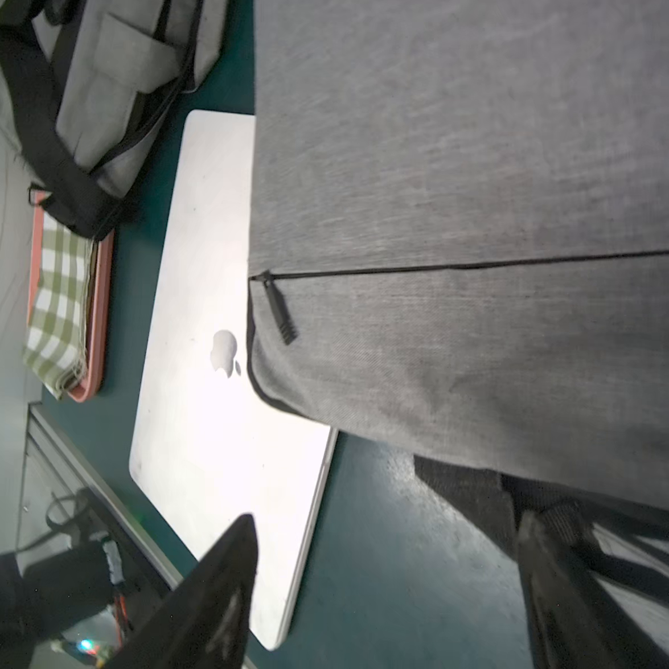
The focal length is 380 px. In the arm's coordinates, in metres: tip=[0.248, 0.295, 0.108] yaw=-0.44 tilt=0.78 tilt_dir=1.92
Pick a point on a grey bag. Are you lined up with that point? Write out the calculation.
Grey bag: at (583, 280)
Spot straight below the gripper: (469, 473)
Gap right in the image ≈ 0.040 m
Gap up in the image ≈ 0.064 m
Image right, in the arm's axes = (cos(yaw), sin(yaw)) = (cos(-0.44), sin(-0.44)) = (0.905, -0.426)
Image up, in the arm's axes = (-sin(yaw), cos(yaw)) = (0.426, 0.905)
Move = gap right × image right + gap up × image up = 0.040 × (0.905, -0.426) + 0.064 × (0.426, 0.905) = (0.063, 0.041) m
Target = tip + move = (0.248, 0.295) + (0.063, 0.041) = (0.311, 0.336) m
Length of the move = √(0.063² + 0.041²) = 0.075 m
Lined up (within 0.02 m)? 0.075 ≥ 0.02, so no
